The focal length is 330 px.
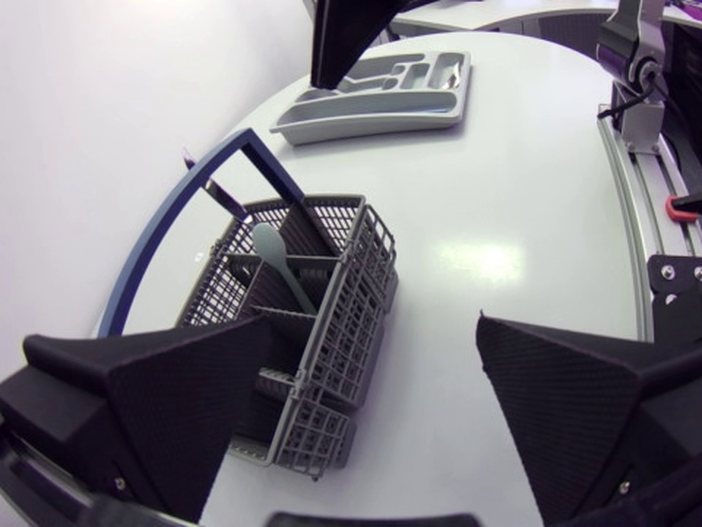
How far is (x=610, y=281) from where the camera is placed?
252mm

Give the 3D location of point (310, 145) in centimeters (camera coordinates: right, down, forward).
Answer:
(-7.9, -22.3, 60.3)

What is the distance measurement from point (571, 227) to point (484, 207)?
10.7cm

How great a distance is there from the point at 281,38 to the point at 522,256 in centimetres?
112.5

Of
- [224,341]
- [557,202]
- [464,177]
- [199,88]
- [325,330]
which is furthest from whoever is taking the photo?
[199,88]

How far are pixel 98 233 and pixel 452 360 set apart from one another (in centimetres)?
72.9

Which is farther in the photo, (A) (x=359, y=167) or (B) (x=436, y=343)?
(A) (x=359, y=167)

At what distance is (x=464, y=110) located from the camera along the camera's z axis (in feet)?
1.622

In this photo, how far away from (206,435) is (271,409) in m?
0.231

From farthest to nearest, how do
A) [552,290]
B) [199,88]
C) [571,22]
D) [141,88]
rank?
1. [571,22]
2. [199,88]
3. [141,88]
4. [552,290]

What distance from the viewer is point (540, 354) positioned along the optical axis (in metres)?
0.067

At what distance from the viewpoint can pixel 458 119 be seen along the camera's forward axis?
17.44 inches

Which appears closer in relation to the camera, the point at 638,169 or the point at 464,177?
the point at 638,169

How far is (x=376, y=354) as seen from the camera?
1.011 feet

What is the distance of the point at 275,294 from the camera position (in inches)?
11.15

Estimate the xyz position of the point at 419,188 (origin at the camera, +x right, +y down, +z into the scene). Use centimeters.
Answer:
(9.0, -10.0, 42.5)

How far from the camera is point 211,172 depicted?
208 millimetres

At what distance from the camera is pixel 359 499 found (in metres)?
0.237

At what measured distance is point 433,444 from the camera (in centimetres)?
24.5

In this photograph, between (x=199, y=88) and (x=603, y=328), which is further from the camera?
(x=199, y=88)

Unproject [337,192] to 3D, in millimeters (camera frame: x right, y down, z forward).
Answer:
(-21, -105, 485)

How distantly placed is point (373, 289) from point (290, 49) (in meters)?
1.123

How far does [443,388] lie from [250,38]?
1.104m
